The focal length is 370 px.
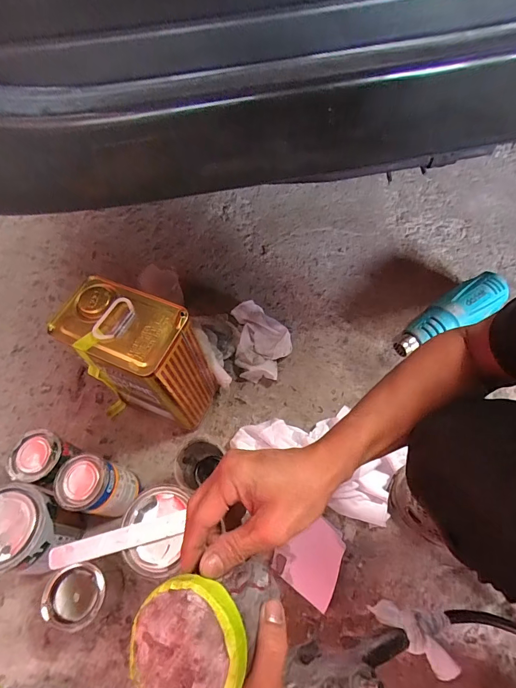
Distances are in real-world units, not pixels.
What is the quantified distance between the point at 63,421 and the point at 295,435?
1.390 feet

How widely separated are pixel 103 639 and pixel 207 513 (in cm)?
42.9

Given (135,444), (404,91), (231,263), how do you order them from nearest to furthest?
(404,91) < (135,444) < (231,263)

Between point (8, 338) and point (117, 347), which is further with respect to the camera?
point (8, 338)

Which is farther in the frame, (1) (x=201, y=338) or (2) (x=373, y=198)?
(2) (x=373, y=198)

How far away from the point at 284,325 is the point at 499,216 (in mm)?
577

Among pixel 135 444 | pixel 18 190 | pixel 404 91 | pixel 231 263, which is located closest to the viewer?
pixel 404 91

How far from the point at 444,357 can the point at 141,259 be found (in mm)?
688

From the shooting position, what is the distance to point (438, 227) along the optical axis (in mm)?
844

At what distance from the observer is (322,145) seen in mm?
461

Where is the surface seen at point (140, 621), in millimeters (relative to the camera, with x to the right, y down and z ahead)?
(-81, 192, 253)

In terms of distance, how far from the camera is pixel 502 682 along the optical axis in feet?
1.564

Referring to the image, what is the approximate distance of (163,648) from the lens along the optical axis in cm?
24.0

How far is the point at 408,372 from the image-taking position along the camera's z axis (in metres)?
0.358

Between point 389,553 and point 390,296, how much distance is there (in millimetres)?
479

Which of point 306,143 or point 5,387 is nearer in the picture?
point 306,143

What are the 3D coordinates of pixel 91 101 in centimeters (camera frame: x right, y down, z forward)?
(-16.4, -23.8, 36.0)

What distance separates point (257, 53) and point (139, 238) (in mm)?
568

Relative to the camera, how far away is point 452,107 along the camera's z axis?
441 millimetres

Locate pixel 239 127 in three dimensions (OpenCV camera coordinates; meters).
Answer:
(-0.021, -0.241, 0.407)

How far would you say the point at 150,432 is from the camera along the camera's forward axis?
65.0 centimetres

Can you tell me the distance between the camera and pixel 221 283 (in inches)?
31.27

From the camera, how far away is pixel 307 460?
0.290 m
